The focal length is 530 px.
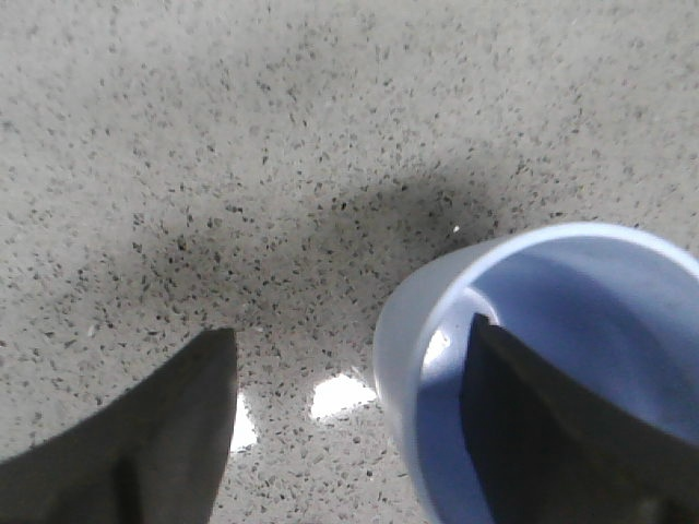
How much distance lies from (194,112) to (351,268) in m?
0.084

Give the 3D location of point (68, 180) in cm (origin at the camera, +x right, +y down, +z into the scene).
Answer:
(-10.3, -2.1, 19.8)

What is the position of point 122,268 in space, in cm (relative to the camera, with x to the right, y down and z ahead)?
(-8.4, 1.1, 19.8)

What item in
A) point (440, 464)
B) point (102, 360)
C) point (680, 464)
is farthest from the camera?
point (102, 360)

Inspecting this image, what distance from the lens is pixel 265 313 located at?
20.3cm

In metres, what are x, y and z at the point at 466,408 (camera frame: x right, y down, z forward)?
(0.025, 0.037, 0.116)

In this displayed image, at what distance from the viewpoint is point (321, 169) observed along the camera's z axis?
20.9 centimetres

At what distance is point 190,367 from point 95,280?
12.1cm

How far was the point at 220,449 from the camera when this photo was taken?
0.339 feet

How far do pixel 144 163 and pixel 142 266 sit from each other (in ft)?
0.127

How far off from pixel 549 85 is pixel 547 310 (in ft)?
0.322

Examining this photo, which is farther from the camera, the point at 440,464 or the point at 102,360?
the point at 102,360

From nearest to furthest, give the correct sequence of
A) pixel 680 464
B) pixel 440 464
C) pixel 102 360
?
1. pixel 680 464
2. pixel 440 464
3. pixel 102 360

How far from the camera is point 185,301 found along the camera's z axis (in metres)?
0.200

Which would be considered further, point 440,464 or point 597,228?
point 440,464

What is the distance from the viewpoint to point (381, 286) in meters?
0.209

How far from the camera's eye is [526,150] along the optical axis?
0.219 meters

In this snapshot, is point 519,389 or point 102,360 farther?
point 102,360

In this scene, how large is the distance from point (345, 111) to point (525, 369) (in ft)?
0.465

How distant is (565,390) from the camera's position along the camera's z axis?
3.41 inches

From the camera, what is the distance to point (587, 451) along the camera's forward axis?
72 mm

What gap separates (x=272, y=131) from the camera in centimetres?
20.8

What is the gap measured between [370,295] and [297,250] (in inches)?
1.31
